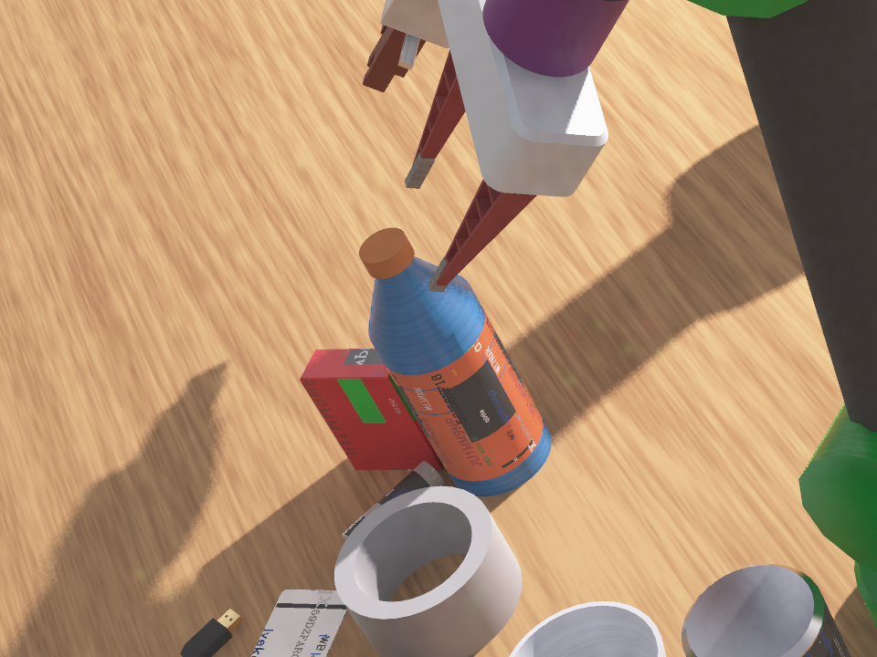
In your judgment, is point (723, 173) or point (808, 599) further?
point (723, 173)

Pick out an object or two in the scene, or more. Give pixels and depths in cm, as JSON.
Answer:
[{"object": "box", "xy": [366, 411], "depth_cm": 151.7}, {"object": "plug", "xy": [212, 636], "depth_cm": 149.8}]

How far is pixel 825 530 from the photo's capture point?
1240 mm

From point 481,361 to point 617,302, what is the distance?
0.572 feet

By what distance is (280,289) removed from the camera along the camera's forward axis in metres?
1.75

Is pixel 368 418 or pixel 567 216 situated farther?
pixel 567 216

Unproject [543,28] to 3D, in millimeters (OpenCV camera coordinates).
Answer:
(51, -146, 1173)

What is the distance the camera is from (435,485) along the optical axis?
1.51m

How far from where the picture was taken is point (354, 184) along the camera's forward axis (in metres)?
1.81

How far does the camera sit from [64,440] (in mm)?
1723

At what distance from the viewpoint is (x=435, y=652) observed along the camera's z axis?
1405 mm

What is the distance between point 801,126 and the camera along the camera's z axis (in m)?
1.04

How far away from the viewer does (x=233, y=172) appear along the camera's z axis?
188.6 cm

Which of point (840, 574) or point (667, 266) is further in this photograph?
point (667, 266)

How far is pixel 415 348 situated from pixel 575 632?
8.39 inches

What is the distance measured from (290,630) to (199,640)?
60 millimetres

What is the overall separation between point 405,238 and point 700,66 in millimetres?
414

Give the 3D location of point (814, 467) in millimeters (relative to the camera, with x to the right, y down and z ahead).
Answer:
(187, 69, 1201)
